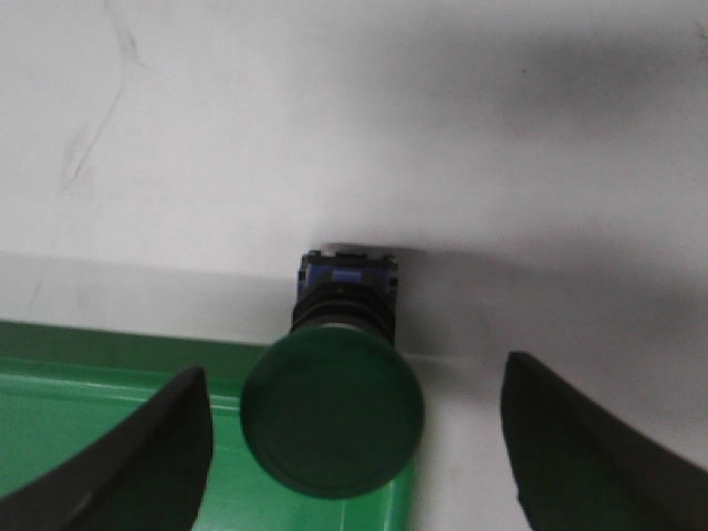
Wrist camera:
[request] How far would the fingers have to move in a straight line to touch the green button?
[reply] 0.8 cm.
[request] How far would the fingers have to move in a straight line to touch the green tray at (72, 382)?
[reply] 10.1 cm.
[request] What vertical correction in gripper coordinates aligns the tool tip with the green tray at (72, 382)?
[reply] Down by 2.4 cm.
